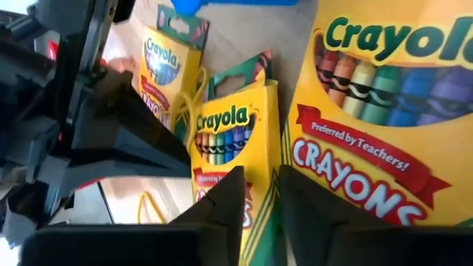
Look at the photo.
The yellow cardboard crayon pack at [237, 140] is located 0.02 m from the end effector's fingertips.
